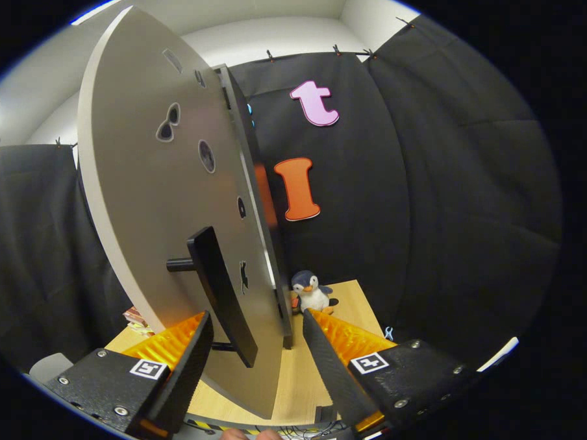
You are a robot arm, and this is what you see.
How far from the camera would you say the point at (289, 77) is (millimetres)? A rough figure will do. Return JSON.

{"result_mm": 724}

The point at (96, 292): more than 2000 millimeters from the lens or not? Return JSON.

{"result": false}

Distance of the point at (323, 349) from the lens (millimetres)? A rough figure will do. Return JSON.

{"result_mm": 99}

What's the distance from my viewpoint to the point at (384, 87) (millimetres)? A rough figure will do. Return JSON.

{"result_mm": 695}

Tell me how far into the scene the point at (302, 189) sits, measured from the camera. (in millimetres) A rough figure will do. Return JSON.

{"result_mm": 842}

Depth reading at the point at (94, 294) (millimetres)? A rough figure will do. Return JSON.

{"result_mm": 710}

